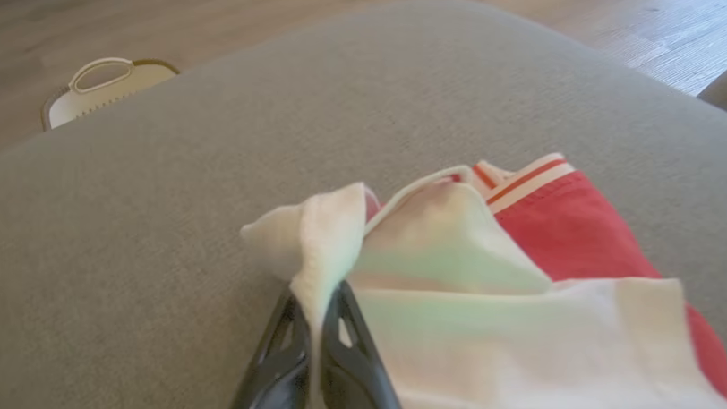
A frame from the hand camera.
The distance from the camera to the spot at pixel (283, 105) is 34.5 centimetres.
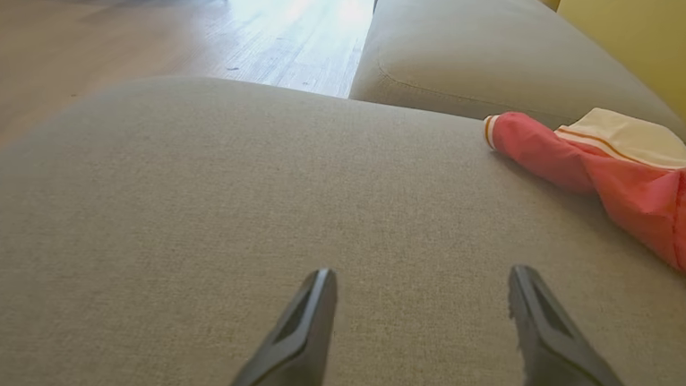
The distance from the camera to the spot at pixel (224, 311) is 21.6 centimetres.
